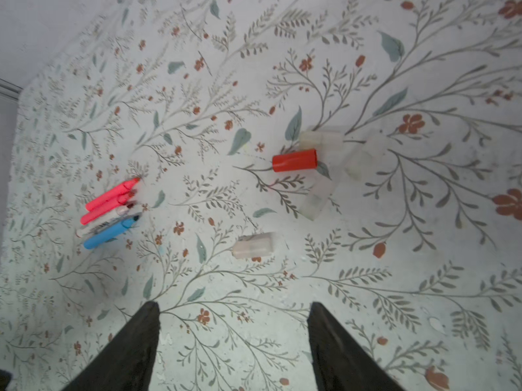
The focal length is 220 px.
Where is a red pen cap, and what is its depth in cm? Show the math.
Pixel: (298, 160)
Edges: (272, 162), (317, 158)
Apparent size = sqrt((317 - 272)^2 + (162 - 158)^2) = 45 px
True size ≈ 3.9 cm
Depth = focal length * true size / apparent size = 220 * 3.9 / 45 = 19.1 cm
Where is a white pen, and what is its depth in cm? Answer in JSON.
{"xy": [104, 220], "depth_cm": 31.9}
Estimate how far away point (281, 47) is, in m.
0.233
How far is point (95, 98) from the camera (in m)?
0.408
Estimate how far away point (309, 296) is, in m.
0.187
